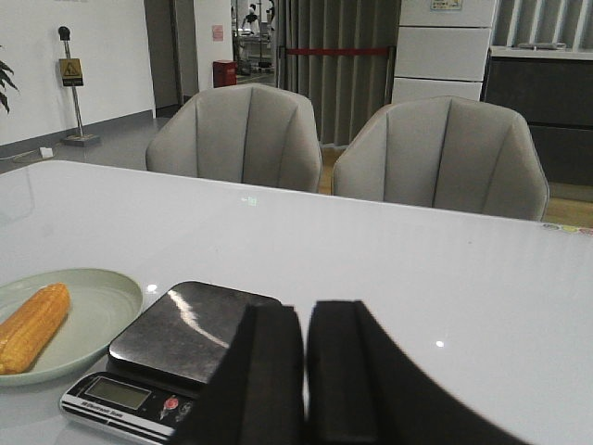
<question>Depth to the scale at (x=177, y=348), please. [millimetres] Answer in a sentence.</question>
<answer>The scale at (x=177, y=348) lies at roughly 432 mm from the camera.</answer>
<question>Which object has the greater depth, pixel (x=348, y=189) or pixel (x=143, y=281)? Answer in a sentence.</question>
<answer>When pixel (x=348, y=189) and pixel (x=143, y=281) are compared by camera distance, the farther is pixel (x=348, y=189).</answer>
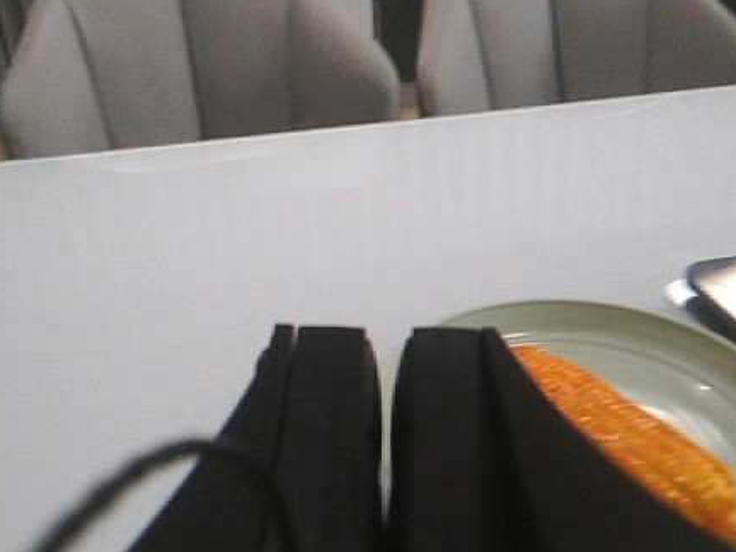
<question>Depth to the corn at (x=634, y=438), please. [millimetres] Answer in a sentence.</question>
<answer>The corn at (x=634, y=438) lies at roughly 348 mm from the camera.</answer>
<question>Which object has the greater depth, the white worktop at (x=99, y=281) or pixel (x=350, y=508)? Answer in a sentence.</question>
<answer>When the white worktop at (x=99, y=281) and pixel (x=350, y=508) are compared by camera distance, the farther is the white worktop at (x=99, y=281).</answer>
